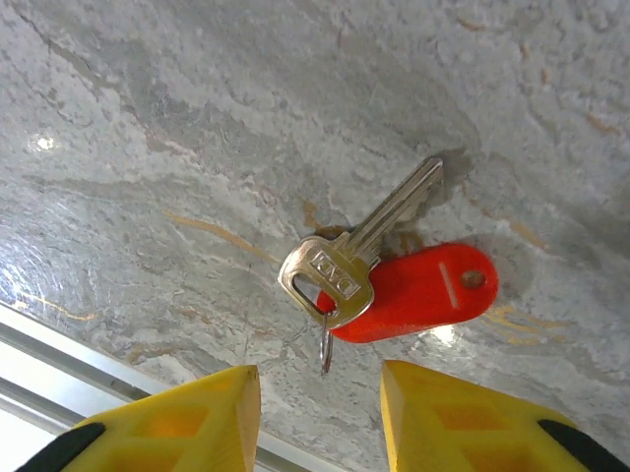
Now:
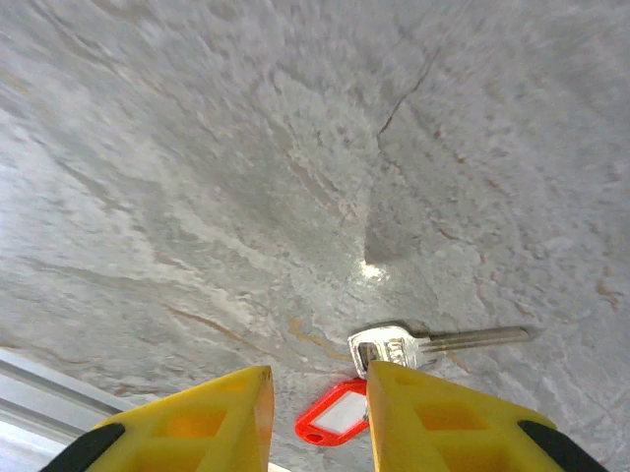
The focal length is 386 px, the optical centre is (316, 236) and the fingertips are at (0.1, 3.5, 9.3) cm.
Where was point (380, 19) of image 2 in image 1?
out of view
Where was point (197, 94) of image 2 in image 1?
out of view
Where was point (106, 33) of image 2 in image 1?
out of view
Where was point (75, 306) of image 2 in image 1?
[77, 234]
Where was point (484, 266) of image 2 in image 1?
[529, 64]
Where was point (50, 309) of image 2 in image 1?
[54, 243]
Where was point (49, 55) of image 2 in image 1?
out of view
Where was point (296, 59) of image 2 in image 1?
out of view
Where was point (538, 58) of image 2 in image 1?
out of view
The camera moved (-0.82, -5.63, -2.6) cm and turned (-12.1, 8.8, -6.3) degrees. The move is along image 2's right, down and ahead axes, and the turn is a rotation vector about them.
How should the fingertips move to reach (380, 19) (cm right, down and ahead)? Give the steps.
Match in image 1: out of view, so can't triangulate
Depth by eye ≈ 7.4 cm
Right of the camera = (x − centre x) × depth ÷ focal length = (380 − 316) × 7.4 ÷ 386 = 1.2 cm
Down from the camera = (y − centre y) × depth ÷ focal length = (19 − 236) × 7.4 ÷ 386 = -4.2 cm
Offset = (right, down, depth) − fingertips = (1.2, -4.2, 7.4) − (0.1, 3.5, 9.3) = (1.1, -7.7, -1.9) cm
Would the fingertips close on that exact spot? no
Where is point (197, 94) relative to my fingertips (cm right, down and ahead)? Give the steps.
Match in image 1: out of view, so can't triangulate
Depth by eye ≈ 8.6 cm
Right of the camera = (x − centre x) × depth ÷ focal length = (197 − 316) × 8.6 ÷ 386 = -2.7 cm
Down from the camera = (y − centre y) × depth ÷ focal length = (94 − 236) × 8.6 ÷ 386 = -3.2 cm
Offset = (right, down, depth) − fingertips = (-2.7, -3.2, 8.6) − (0.1, 3.5, 9.3) = (-2.8, -6.7, -0.7) cm
Would the fingertips close on that exact spot? no
